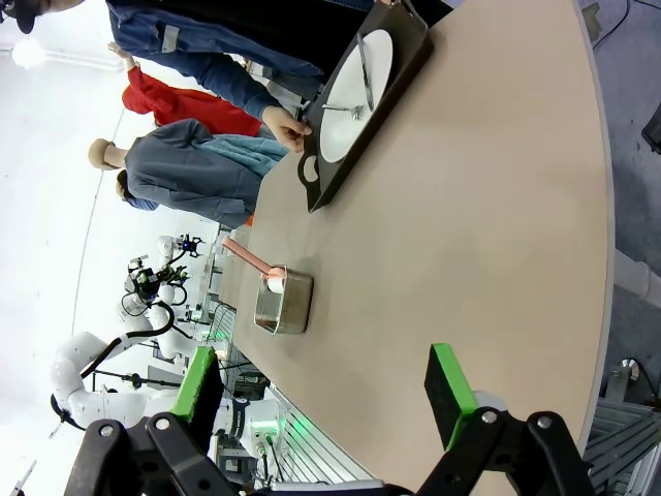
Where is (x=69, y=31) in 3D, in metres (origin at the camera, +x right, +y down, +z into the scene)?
(-3.438, -2.927, 3.399)

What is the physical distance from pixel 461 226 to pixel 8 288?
531.4 cm

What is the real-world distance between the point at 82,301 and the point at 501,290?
4929 mm

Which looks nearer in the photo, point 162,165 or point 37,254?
point 162,165

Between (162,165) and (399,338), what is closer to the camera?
(399,338)

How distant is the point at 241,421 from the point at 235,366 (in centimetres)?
110.6

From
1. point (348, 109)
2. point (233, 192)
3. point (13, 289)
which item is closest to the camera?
point (348, 109)

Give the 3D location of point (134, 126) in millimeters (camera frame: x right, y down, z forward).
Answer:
(-2580, -1678, 4251)

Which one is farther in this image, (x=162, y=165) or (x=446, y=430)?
(x=162, y=165)

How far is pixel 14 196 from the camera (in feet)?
11.615

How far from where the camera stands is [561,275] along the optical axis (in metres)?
0.239

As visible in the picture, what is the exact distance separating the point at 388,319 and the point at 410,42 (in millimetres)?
396

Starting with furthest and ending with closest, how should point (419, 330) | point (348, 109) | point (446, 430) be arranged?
1. point (348, 109)
2. point (419, 330)
3. point (446, 430)

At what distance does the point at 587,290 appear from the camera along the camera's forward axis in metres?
0.216

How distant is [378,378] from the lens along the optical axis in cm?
42.5

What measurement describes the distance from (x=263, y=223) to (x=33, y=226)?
4380 millimetres

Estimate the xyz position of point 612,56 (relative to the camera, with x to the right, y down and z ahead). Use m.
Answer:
(1.036, -0.730, 0.954)

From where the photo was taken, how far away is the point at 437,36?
1.476ft

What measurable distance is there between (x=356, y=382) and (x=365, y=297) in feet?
0.373

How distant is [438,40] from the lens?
447 millimetres

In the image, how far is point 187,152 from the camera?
1704 mm

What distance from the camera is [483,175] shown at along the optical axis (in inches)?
13.23

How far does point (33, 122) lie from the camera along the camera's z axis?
142.69 inches
